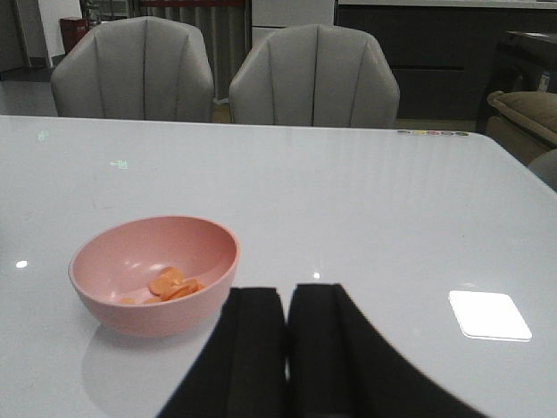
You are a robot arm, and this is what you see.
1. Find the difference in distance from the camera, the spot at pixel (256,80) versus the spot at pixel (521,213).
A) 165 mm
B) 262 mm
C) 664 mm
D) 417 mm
C)
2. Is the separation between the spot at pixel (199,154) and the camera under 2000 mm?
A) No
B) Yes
B)
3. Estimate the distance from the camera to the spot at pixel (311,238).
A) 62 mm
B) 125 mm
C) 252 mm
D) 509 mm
D)
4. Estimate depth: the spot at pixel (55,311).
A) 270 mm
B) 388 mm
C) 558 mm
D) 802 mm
B)
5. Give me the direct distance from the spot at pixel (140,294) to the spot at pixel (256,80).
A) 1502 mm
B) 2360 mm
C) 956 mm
C)
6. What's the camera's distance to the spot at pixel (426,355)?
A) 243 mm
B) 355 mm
B)
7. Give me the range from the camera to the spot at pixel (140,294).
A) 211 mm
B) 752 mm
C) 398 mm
C)
